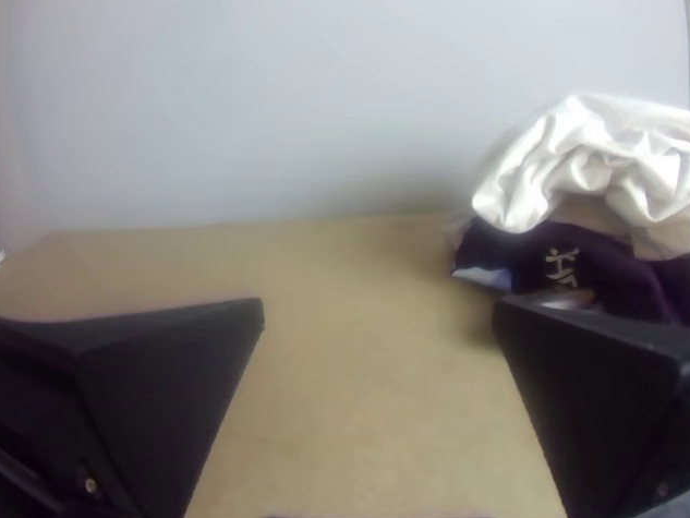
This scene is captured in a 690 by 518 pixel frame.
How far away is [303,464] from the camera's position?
0.695 feet

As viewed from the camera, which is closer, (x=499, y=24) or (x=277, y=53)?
(x=499, y=24)

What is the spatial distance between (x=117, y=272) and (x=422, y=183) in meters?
0.544

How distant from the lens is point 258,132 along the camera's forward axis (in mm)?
667

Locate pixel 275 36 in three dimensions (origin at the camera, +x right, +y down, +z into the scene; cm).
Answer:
(-13.4, -38.9, 57.5)

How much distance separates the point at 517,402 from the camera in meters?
0.223

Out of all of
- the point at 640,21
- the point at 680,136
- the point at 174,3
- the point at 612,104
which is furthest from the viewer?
the point at 174,3

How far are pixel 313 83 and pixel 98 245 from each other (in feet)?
1.715

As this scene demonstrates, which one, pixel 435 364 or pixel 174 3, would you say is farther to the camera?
pixel 174 3

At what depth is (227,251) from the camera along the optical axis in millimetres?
528

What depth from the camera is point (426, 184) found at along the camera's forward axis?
0.656 m

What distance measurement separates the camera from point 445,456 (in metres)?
0.201

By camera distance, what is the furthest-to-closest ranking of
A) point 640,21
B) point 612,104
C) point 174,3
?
point 174,3 > point 640,21 > point 612,104

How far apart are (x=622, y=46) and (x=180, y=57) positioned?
85.4cm

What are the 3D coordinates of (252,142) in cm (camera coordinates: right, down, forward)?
(-18.1, -21.9, 67.9)

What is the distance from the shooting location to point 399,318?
0.335m

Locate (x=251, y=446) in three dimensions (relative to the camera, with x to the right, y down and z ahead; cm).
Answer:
(-6.6, 12.9, 22.8)

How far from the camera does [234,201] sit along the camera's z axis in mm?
746

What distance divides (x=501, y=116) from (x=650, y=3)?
1.318 feet

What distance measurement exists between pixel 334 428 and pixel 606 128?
283 mm

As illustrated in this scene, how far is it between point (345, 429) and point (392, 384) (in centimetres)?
5.2

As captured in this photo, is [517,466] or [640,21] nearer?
[517,466]

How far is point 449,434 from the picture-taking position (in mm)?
215
